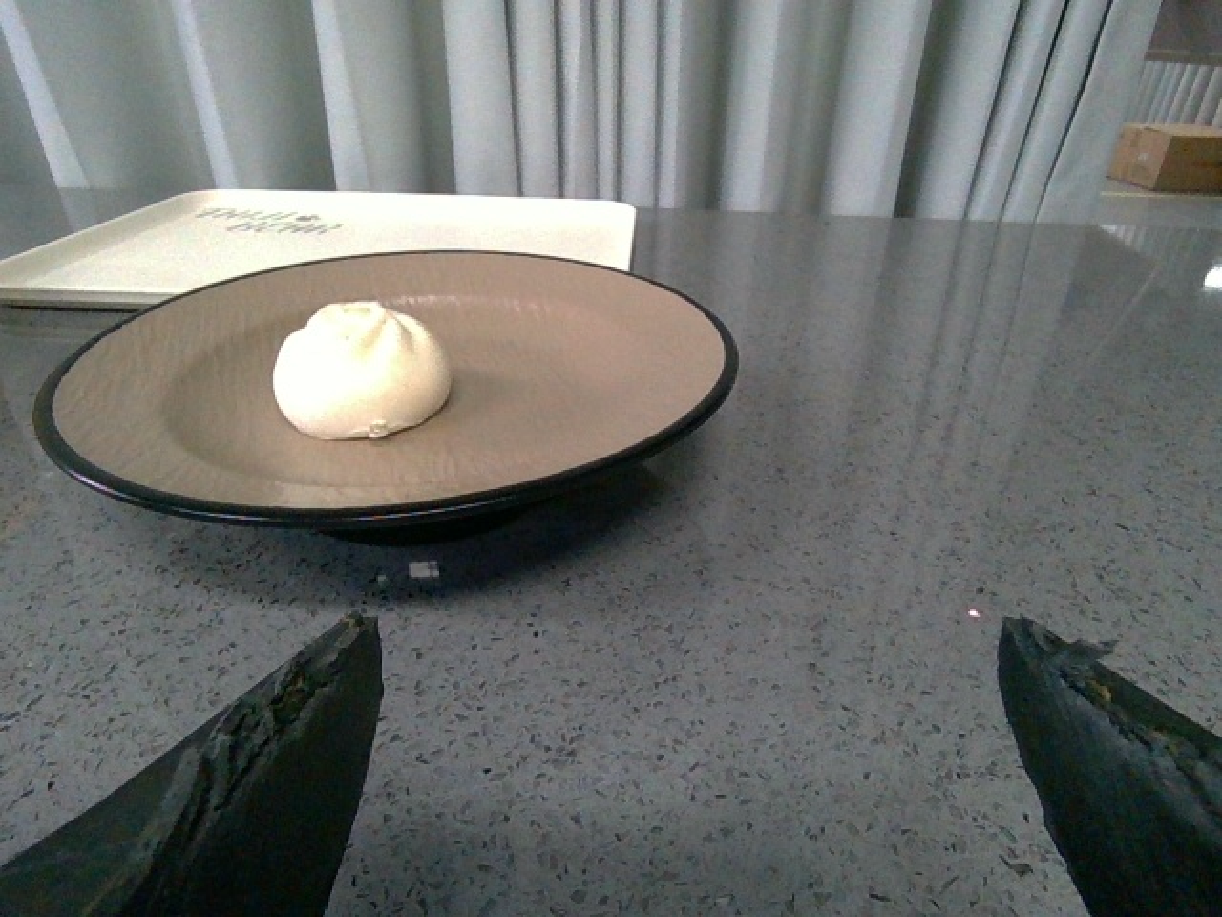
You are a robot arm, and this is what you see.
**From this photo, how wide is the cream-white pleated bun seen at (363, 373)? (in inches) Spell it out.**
Two inches.

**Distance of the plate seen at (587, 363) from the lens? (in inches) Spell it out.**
Twelve inches.

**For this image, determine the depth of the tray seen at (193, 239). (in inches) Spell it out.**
Twenty-two inches.

